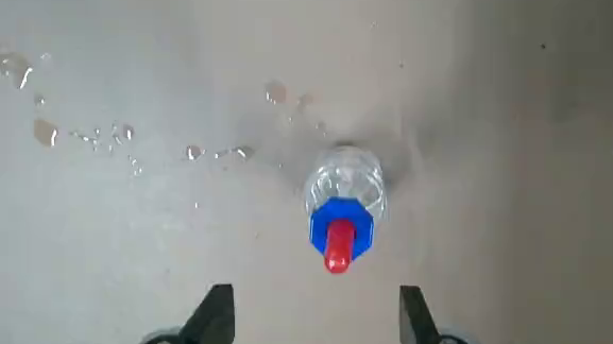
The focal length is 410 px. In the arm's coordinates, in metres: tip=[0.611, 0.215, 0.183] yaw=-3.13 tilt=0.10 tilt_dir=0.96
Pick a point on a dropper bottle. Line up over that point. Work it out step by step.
Dropper bottle: at (343, 195)
Spot straight below the gripper: (331, 242)
Offset right in the image ≈ 0.004 m
Offset up in the image ≈ 0.013 m
Image right, in the arm's axes = (cos(yaw), sin(yaw)) = (cos(-3.13), sin(-3.13)) = (-1.000, -0.012)
Image up, in the arm's axes = (-sin(yaw), cos(yaw)) = (0.012, -1.000)
Move = offset right · image right + offset up · image up = 0.004 · (-1.000, -0.012) + 0.013 · (0.012, -1.000) = (-0.004, -0.013) m
New position = tip + move = (0.611, 0.215) + (-0.004, -0.013) = (0.607, 0.202) m
Length of the move = √((-0.004)² + (-0.013)²) = 0.014 m
Lined up before moving (within 0.02 m)? 0.014 < 0.02, so yes
